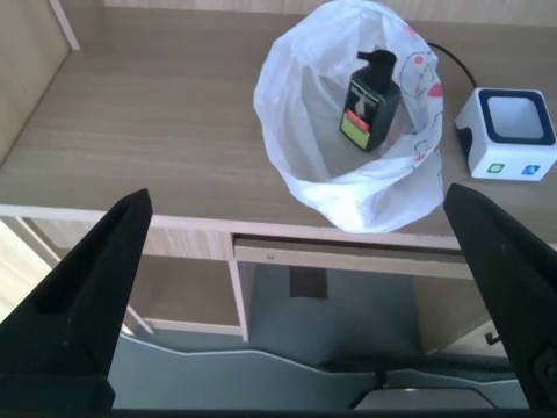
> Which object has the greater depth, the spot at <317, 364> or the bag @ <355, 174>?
spot at <317, 364>
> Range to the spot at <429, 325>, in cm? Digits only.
104.5
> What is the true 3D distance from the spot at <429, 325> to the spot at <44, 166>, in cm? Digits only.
98.6
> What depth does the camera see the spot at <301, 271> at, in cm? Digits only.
119.7
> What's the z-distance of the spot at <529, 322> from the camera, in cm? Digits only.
9.1
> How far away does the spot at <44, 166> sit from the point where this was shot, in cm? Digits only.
50.1
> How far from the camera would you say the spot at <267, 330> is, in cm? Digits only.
110.4
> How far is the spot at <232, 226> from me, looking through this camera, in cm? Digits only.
47.4
